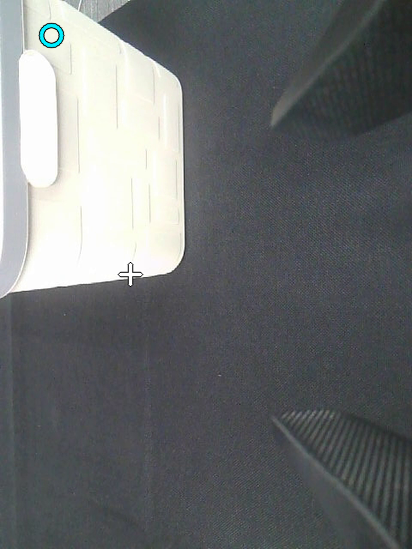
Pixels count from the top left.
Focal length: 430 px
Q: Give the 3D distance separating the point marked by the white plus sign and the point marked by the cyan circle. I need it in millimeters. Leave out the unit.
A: 199
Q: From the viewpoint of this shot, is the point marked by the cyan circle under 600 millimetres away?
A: yes
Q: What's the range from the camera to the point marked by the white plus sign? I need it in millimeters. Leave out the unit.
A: 404
